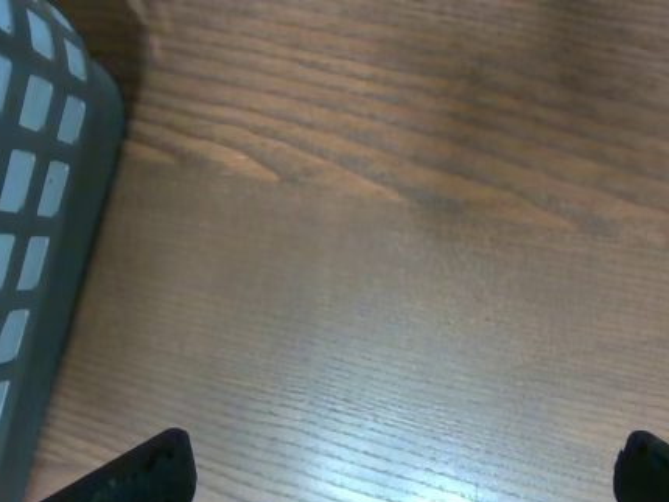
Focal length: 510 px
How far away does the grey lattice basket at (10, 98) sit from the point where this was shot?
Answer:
Approx. 19.8 centimeters
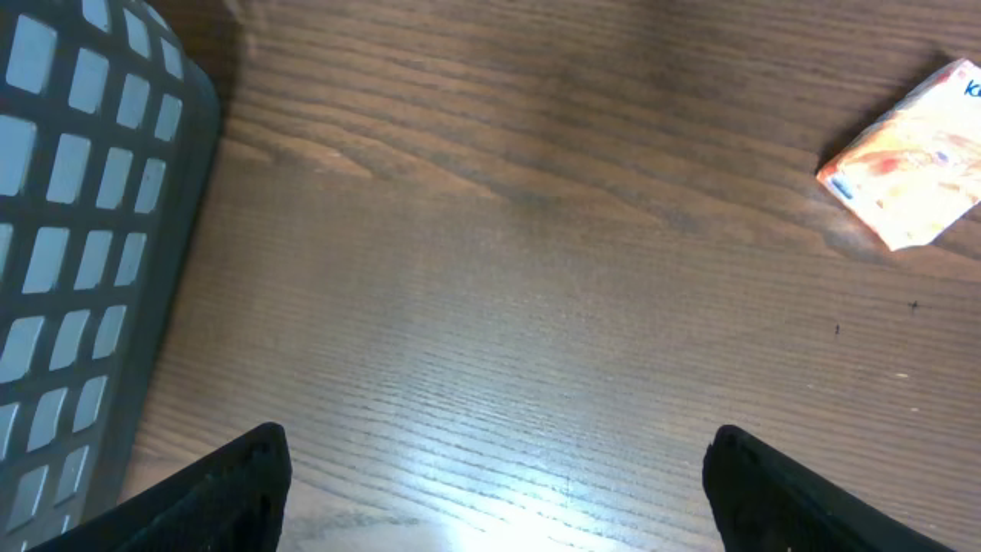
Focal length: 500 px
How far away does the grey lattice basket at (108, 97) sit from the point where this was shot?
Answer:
Approx. 19.8 centimeters
